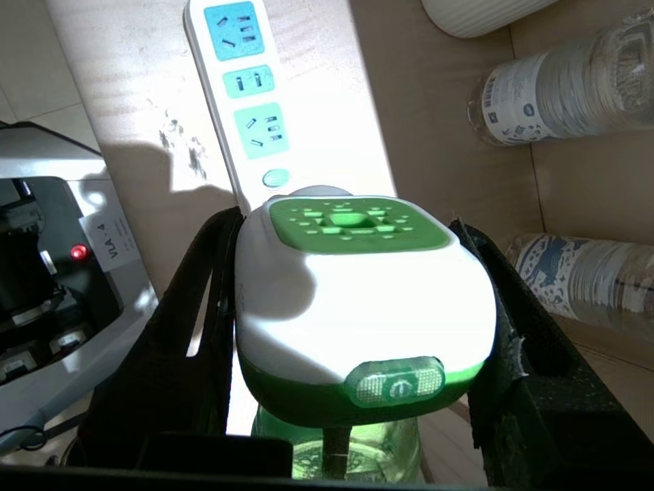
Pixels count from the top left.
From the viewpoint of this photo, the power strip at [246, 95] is 0.293 m away.
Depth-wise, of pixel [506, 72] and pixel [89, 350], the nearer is pixel [506, 72].
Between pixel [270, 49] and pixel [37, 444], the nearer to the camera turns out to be pixel [270, 49].
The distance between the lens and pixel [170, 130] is 0.305 m.
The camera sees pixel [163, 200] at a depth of 0.310 m.
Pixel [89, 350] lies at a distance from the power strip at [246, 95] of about 0.676 m.
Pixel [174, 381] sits 0.069 m from the camera.
